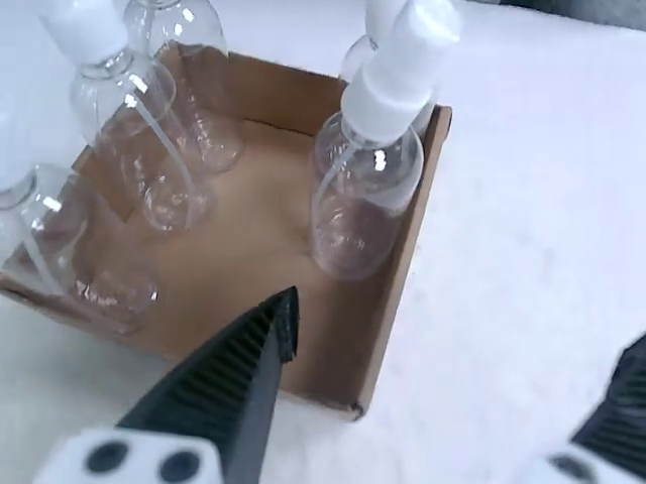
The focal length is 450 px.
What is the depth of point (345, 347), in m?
0.225
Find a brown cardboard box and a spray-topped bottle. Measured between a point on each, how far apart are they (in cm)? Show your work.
Brown cardboard box: pixel (247, 254), depth ≈ 24.5 cm
Spray-topped bottle: pixel (124, 91), depth ≈ 16.1 cm
Offset in the image plane ≈ 6.6 cm
Depth offset = 24.5 - 16.1 = 8.4 cm
Straight-line distance = √(offset in the image plane² + depth offset²) = √(6.6² + 8.4²) = 10.7 cm
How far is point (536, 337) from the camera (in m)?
0.234
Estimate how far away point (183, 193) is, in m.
0.238
